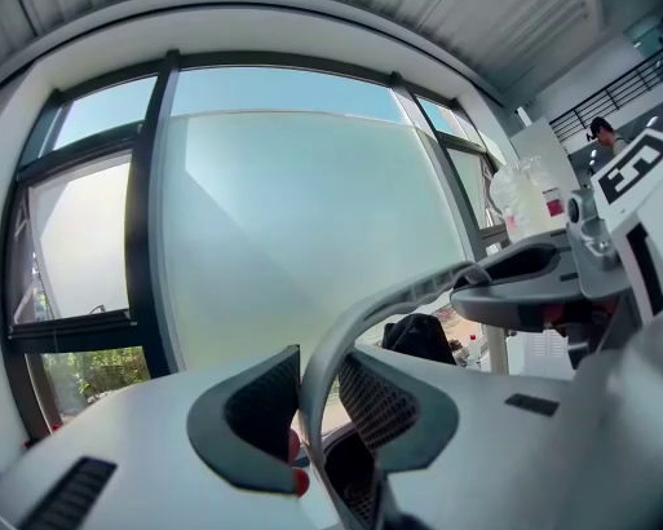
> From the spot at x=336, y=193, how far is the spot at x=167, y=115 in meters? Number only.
0.923
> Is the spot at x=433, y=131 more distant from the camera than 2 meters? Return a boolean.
false
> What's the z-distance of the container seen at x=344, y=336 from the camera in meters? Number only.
0.091
